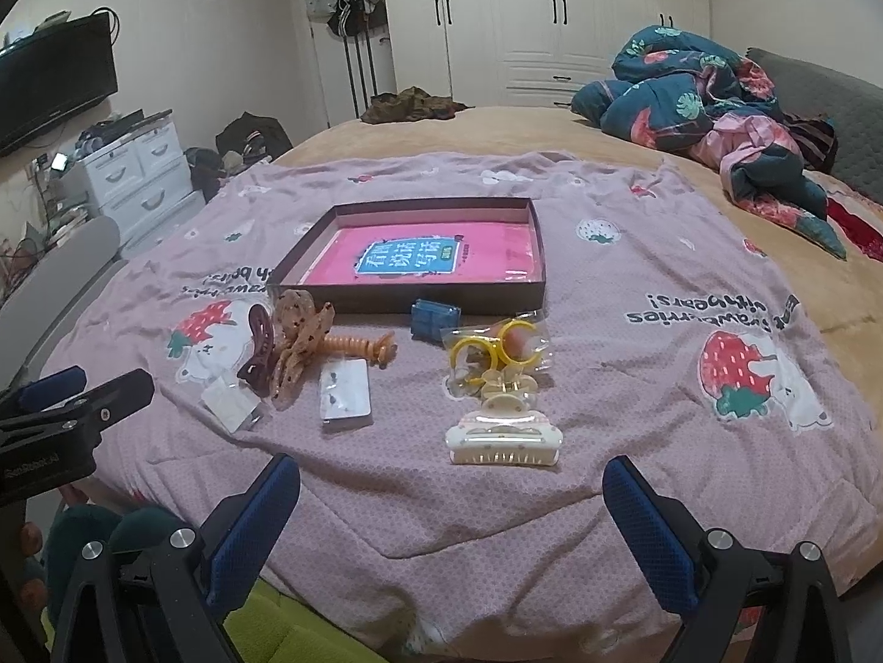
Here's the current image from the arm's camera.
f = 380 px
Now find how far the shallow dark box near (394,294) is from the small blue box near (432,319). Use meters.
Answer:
Close to 0.053 meters.
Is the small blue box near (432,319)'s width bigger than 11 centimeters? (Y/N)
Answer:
N
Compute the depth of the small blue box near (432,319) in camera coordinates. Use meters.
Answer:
Its depth is about 0.341 meters.
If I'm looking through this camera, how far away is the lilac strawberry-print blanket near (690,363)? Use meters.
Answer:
It's 0.289 meters away.
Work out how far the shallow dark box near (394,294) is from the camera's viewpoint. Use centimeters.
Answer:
Looks like 36.4 centimeters.
